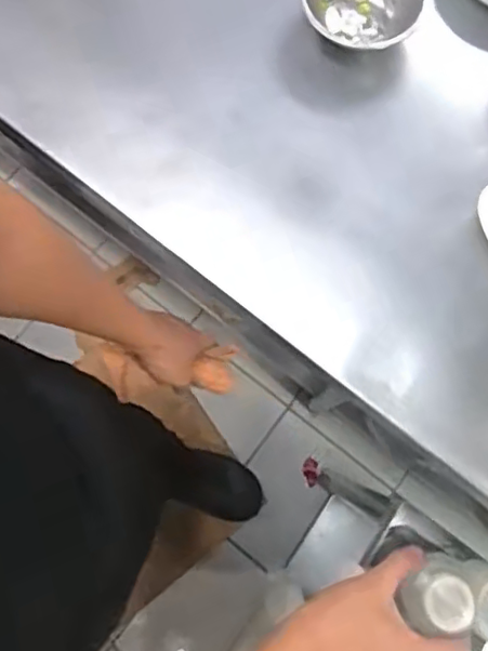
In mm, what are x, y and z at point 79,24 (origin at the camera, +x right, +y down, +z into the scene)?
(-204, -385, 769)

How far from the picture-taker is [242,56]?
757 millimetres

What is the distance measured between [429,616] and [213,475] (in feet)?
3.092

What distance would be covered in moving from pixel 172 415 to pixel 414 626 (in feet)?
3.471

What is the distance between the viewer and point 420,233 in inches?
28.39

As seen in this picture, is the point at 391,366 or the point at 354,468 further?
the point at 354,468

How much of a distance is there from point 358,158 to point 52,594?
55.0cm

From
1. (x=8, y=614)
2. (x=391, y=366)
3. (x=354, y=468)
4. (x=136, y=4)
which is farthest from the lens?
(x=354, y=468)

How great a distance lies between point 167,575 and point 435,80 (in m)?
1.118

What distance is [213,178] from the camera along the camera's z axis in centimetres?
74.4

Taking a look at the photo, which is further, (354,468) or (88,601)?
(354,468)

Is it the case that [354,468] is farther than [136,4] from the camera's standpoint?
Yes

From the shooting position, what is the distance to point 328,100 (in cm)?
74.0

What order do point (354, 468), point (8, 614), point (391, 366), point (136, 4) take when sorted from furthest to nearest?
point (354, 468), point (136, 4), point (391, 366), point (8, 614)

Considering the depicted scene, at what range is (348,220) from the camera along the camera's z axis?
2.423 feet

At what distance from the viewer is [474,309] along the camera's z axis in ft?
2.261

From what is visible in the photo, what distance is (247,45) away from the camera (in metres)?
0.758

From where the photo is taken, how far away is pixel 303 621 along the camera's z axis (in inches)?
20.60

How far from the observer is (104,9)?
77.1cm

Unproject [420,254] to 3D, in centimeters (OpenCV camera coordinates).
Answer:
(20.8, -8.8, 71.7)

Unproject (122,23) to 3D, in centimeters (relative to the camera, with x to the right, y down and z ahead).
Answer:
(-15.1, -38.9, 77.1)

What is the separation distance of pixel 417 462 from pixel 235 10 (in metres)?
0.789

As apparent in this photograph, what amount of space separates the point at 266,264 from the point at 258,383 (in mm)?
801
